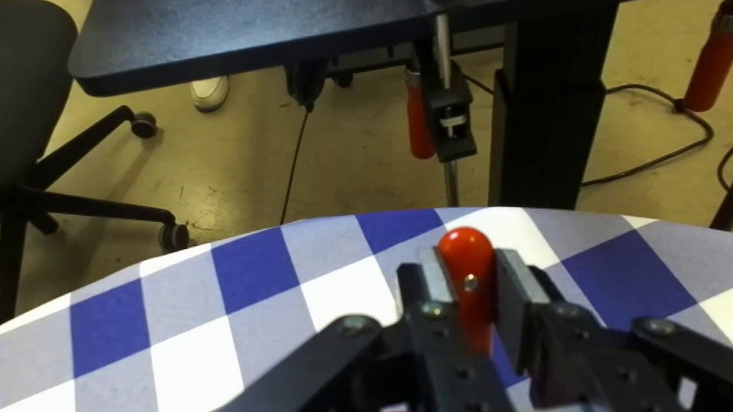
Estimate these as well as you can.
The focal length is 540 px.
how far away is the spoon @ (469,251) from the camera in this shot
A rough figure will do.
approximately 16 centimetres
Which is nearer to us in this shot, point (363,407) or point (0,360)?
point (363,407)
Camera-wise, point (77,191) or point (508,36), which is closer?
point (508,36)
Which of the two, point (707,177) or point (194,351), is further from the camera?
point (707,177)
